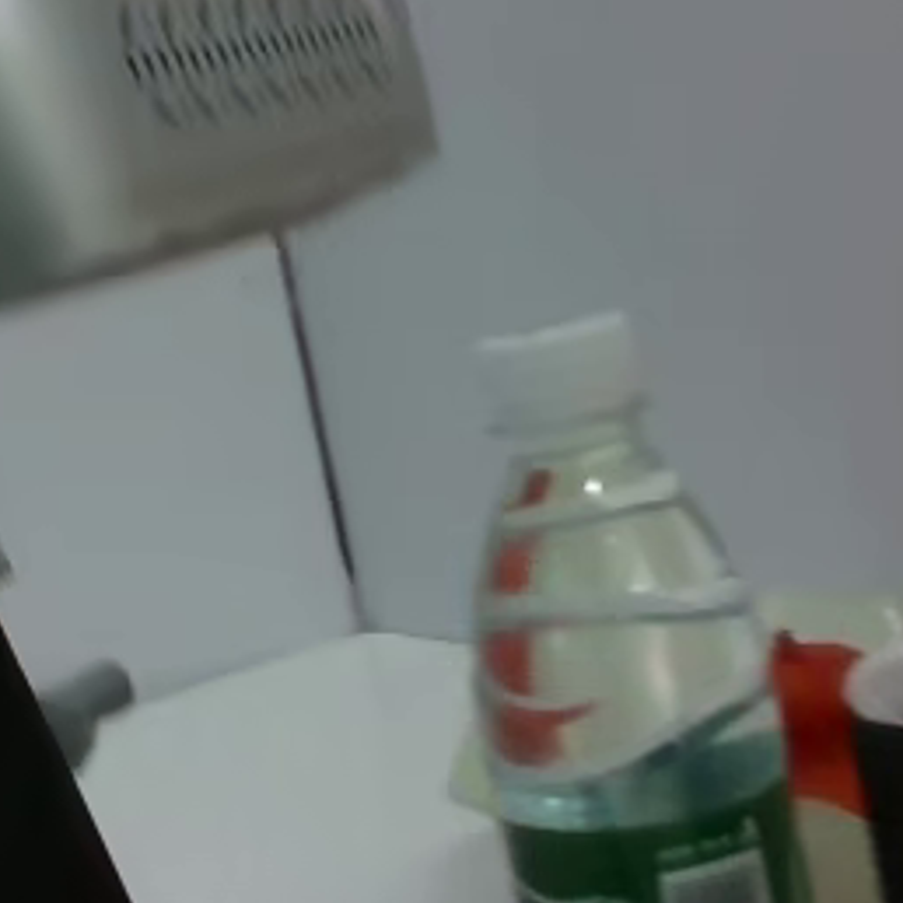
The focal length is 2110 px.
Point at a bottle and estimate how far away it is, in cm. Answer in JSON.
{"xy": [649, 813], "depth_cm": 41.2}
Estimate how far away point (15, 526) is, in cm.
93.9
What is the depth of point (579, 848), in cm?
41.8
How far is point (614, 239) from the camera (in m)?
0.788
